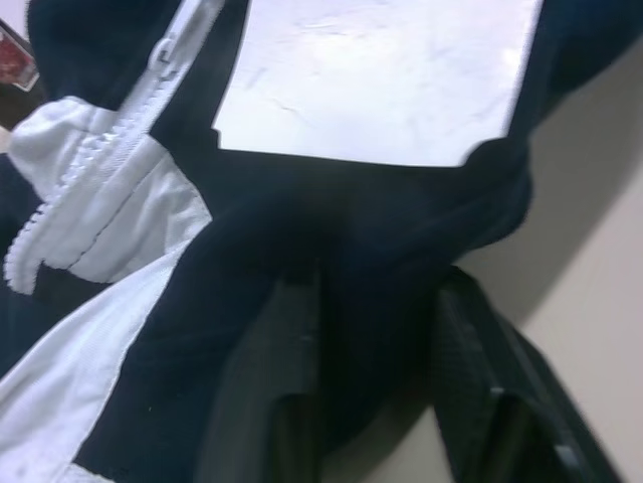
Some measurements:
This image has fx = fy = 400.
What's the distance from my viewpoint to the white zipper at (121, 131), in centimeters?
Maybe 11.3 centimeters.

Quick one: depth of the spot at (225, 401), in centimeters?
I'd estimate 6.2 centimeters.

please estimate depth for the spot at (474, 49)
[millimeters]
It's 71 millimeters away.

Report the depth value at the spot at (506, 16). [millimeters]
Around 68 millimeters.

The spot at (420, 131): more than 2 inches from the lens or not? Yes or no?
yes

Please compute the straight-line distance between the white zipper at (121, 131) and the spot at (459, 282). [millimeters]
Just about 100 millimeters.

